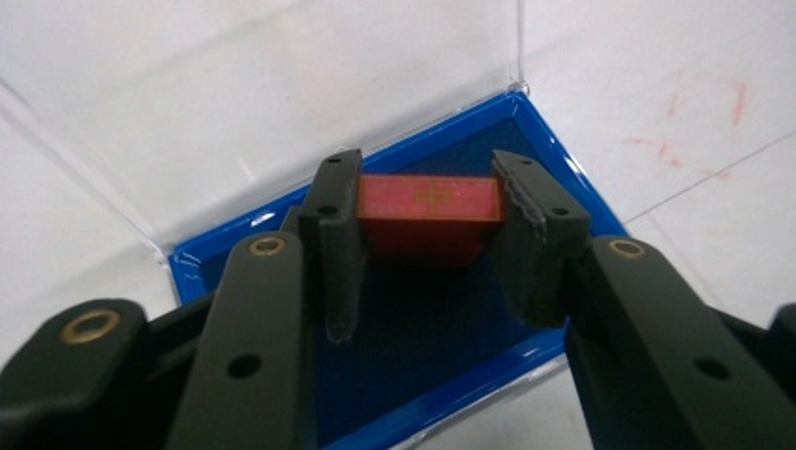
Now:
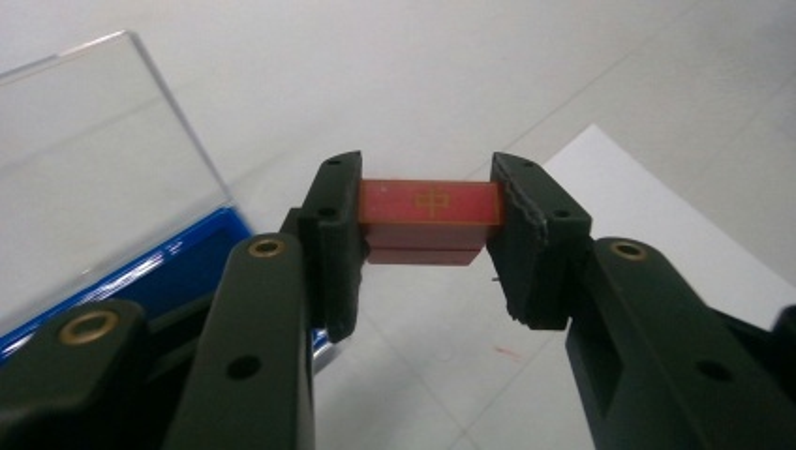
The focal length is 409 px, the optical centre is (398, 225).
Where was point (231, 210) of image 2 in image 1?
[524, 95]
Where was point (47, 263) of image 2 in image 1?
[285, 137]
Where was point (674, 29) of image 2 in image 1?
out of view
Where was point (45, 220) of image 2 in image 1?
[283, 88]
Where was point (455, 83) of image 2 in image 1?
out of view
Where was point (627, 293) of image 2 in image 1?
on the gripper
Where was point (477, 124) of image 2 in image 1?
out of view
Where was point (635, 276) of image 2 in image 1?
on the gripper
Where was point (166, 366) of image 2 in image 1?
on the gripper
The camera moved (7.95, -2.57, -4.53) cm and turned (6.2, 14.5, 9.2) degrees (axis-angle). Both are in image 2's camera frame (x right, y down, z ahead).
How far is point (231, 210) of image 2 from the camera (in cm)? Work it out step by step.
Same point in image 1: (524, 95)
Lens distortion: small
Corrected for the turn = (524, 95) rotated by (-6.2, -14.5, -9.2) degrees = (398, 137)
Disparity in x = 398 − 231 = 167 px
Pixels from centre = 398 − 398 = 0 px
Depth = (focal length × move right − pixels from centre × move ahead) / disparity = (409 × 7.95 − 0 × (-4.53)) / 167 = (3251.55 − 0) / 167 = 3251.55 / 167 = 19.5 cm
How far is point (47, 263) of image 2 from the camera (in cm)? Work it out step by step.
Same point in image 1: (285, 137)
Lens distortion: small
Corrected for the turn = (285, 137) rotated by (-6.2, -14.5, -9.2) degrees = (155, 205)
Disparity in x = 155 − 47 = 108 px
Pixels from centre = 155 − 398 = -243 px
Depth = (focal length × move right − pixels from centre × move ahead) / disparity = (409 × 7.95 − (-243) × (-4.53)) / 108 = (3251.55 − 1100.79) / 108 = 2150.76 / 108 = 19.9 cm
